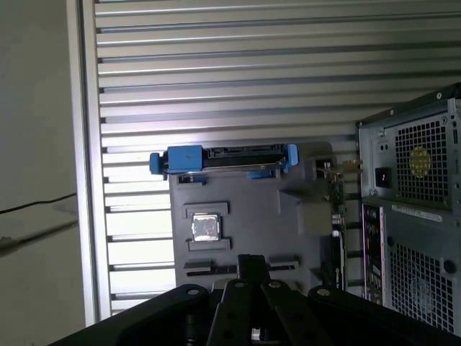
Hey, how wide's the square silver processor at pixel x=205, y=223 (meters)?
0.035m.
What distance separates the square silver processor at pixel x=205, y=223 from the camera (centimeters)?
36.0cm.
